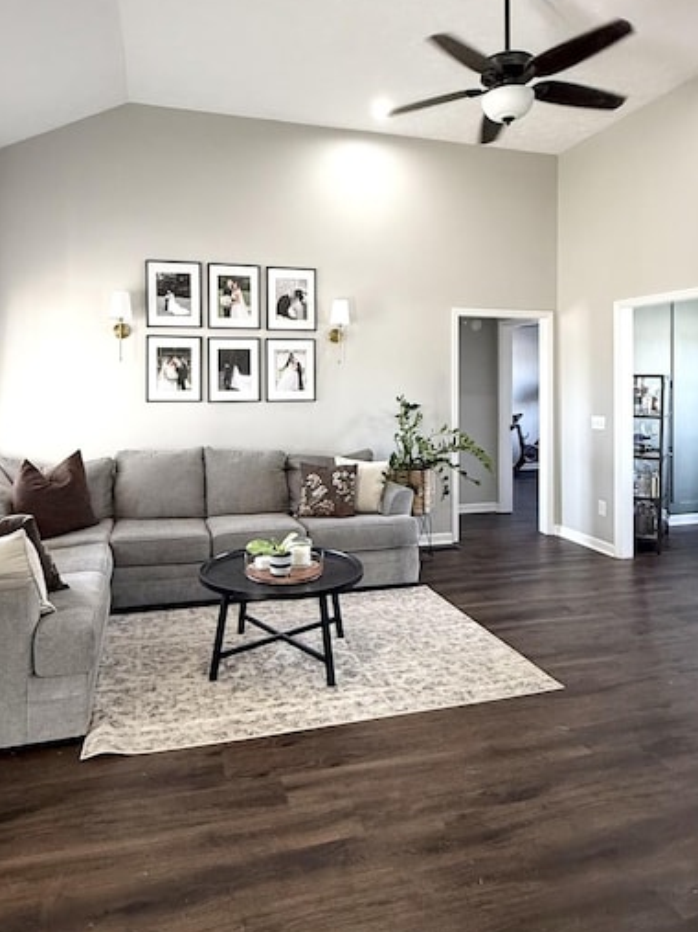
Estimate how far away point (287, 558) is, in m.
3.355
